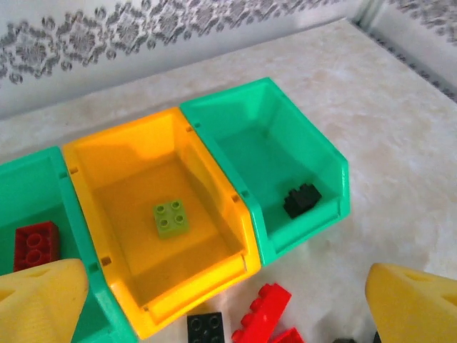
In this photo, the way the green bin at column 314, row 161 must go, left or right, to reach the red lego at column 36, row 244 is left.
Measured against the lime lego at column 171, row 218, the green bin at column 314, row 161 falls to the right in the image.
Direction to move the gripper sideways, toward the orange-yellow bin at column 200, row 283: left.
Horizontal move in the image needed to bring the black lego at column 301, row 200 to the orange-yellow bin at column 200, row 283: left.
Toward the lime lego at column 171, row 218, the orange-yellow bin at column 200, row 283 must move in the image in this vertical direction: up.
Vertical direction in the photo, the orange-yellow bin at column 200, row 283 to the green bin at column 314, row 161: up.
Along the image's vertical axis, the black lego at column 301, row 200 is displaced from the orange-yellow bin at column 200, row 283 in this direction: up.
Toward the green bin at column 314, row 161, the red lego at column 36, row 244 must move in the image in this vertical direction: up.
